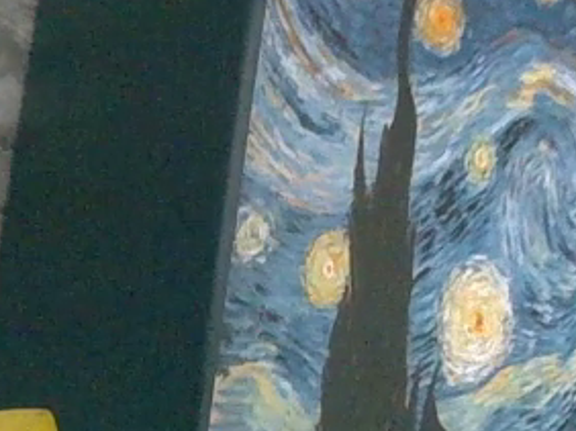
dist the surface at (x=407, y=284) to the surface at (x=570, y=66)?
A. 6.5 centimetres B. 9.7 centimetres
A
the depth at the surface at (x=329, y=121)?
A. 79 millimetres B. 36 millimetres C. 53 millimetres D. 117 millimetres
D
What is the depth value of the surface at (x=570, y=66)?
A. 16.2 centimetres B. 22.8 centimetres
A
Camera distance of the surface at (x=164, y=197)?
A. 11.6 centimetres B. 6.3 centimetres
A
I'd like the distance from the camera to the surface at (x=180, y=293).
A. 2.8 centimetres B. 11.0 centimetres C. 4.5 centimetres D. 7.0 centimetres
B
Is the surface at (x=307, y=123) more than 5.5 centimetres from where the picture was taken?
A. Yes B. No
A
